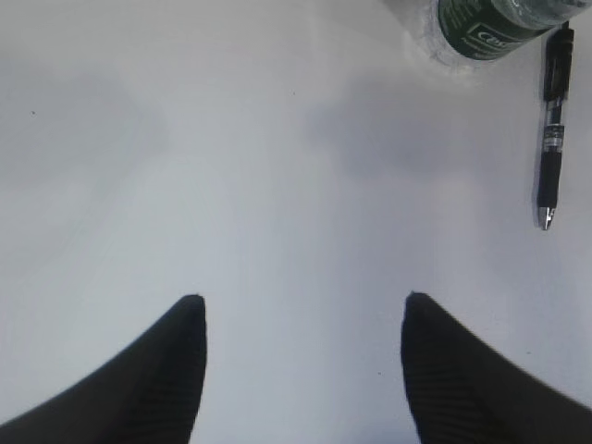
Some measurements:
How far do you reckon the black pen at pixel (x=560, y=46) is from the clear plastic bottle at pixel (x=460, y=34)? About 9.4 cm.
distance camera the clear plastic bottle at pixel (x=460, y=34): Roughly 27.2 cm.
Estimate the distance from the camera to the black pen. 31.4 cm.
